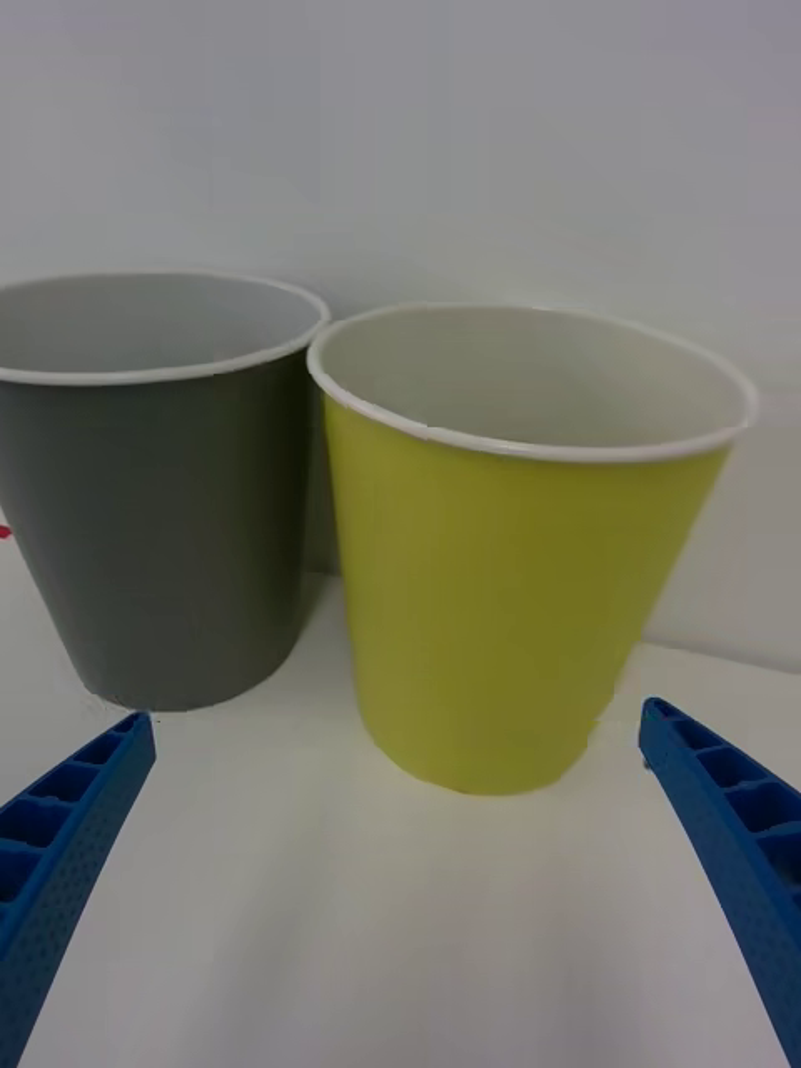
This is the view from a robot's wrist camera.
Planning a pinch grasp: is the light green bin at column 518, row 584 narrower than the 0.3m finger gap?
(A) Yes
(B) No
A

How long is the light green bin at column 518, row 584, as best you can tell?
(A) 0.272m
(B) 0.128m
A

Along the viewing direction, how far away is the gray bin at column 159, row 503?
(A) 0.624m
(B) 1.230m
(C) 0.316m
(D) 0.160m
C

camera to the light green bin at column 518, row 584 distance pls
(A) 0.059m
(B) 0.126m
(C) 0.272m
C

